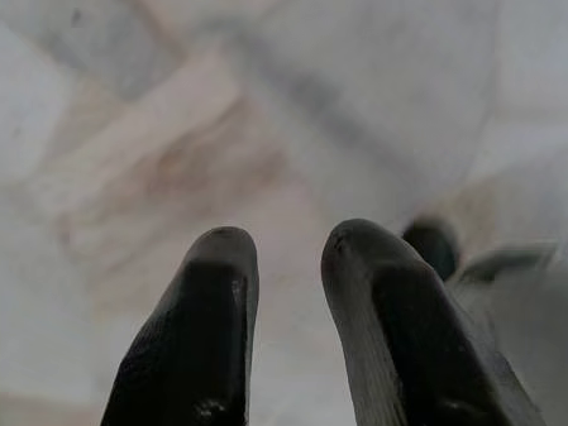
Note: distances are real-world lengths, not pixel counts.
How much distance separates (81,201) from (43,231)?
86 millimetres

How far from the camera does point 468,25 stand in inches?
24.57

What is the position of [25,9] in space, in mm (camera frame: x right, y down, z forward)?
(-362, -286, 696)

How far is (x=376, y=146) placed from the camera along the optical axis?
64.7cm

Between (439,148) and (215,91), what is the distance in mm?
291

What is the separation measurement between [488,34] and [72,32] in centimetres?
53.7

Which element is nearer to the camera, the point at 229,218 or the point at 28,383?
the point at 229,218

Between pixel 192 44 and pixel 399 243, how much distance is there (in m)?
0.63

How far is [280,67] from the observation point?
0.65 m

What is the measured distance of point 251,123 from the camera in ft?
2.17

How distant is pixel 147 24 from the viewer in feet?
2.19

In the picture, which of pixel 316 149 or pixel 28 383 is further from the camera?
pixel 28 383

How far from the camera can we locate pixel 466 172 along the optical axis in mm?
639

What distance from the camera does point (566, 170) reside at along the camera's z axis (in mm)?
628

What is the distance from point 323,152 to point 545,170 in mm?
266

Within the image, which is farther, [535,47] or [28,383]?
[28,383]

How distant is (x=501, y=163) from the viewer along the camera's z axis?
0.63 metres

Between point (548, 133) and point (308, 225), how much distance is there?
307mm

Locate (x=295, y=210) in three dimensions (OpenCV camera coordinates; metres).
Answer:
(0.014, -0.004, 0.666)

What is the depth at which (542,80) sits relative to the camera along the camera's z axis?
24.48 inches

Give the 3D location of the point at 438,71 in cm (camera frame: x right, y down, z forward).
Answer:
(18.6, -17.2, 63.2)
